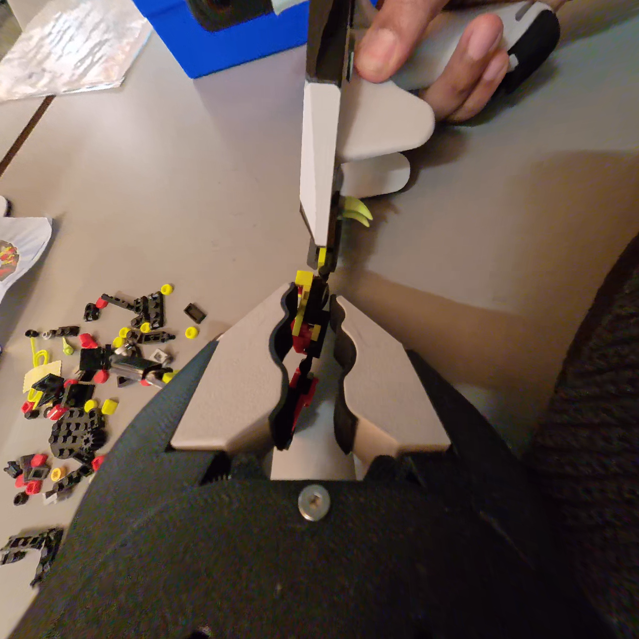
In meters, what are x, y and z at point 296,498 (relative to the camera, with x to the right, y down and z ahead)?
(-0.004, 0.034, 0.051)

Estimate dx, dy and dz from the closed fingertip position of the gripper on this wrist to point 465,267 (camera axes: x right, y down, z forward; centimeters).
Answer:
(8.4, -1.5, 0.1)

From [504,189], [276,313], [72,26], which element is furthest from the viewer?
[72,26]

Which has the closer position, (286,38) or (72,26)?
(286,38)

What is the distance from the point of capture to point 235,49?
25.1cm

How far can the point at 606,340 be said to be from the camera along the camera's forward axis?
68 mm

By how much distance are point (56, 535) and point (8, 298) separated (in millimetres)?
209

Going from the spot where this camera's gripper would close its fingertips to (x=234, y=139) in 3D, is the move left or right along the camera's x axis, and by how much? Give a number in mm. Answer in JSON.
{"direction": "left", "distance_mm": 74}

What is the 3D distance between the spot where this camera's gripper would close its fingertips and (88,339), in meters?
0.179

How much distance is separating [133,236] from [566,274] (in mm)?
304

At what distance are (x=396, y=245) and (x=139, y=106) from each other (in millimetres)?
321

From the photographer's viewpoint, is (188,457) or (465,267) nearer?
(188,457)

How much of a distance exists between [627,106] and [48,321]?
0.430 meters

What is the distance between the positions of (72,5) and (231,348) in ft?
2.240

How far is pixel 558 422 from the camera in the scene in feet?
0.268

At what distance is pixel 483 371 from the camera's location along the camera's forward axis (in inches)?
5.36

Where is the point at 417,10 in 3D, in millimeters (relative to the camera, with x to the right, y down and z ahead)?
(40, -126, 109)

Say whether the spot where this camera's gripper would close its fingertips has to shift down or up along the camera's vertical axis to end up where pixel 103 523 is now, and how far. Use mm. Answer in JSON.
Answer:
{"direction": "down", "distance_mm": 53}

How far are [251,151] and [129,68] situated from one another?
0.797ft

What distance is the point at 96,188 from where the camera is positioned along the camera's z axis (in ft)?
0.856

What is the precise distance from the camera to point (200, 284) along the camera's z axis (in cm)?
19.6

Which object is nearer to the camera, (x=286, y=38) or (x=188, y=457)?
(x=188, y=457)

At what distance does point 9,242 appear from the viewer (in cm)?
25.2

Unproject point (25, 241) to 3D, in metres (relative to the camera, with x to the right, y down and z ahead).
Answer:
(-0.275, -0.073, 0.251)

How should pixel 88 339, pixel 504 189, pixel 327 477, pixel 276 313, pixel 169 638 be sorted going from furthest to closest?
pixel 88 339, pixel 504 189, pixel 327 477, pixel 276 313, pixel 169 638

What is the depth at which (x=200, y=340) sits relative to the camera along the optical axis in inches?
7.15

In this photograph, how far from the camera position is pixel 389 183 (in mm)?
166
